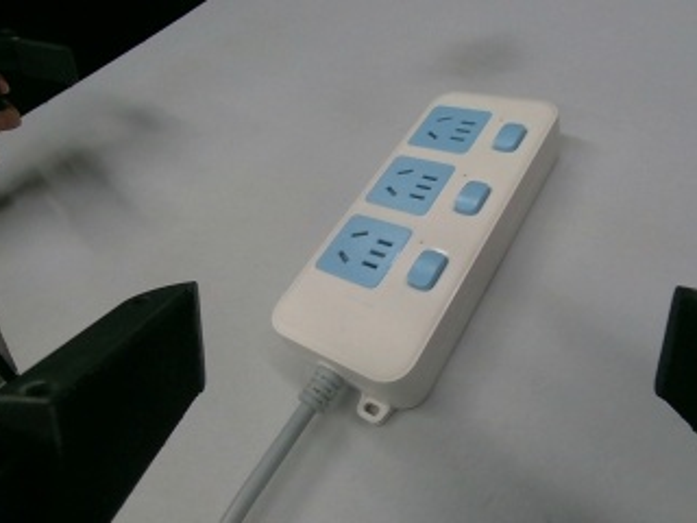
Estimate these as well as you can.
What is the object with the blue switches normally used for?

It is used to plug in and power several electrical devices at once.

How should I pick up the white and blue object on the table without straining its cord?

Grip the body, not the cord.

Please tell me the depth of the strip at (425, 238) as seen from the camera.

around 20.3 centimetres

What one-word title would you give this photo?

Electricity

